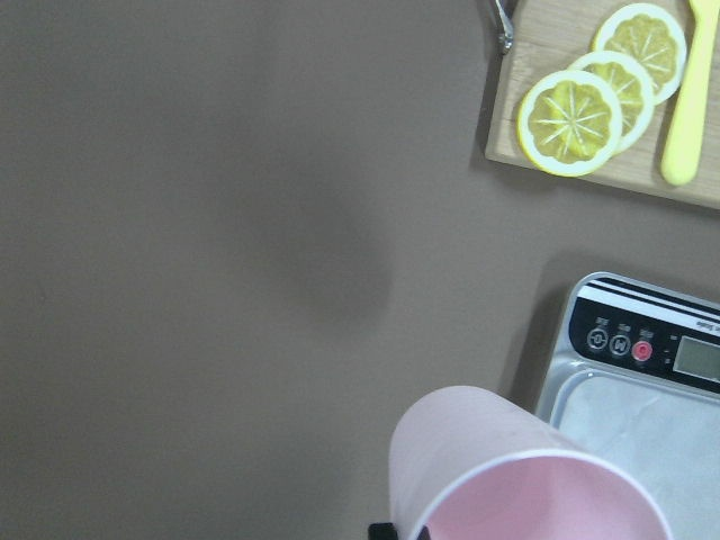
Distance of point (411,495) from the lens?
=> Roughly 16.2 cm from the viewpoint.
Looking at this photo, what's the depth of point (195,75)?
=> Approximately 28.6 cm.
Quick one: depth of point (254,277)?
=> Depth: 29.7 cm.
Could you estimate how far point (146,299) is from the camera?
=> 29.0 cm, roughly.
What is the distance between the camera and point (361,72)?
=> Its depth is about 29.7 cm.
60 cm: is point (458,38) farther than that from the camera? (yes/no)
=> no
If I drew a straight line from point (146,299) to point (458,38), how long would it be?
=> 23.1 cm
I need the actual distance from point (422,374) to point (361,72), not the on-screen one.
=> It's about 17.8 cm.
